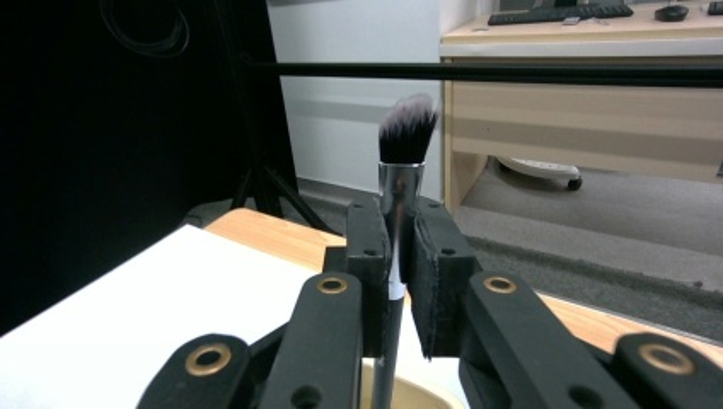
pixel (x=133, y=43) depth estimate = 46 inches.
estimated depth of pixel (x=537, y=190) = 69 inches.
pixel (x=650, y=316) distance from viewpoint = 43 inches.
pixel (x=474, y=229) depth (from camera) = 61 inches.
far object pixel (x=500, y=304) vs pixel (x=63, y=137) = Pixel (x=63, y=137).
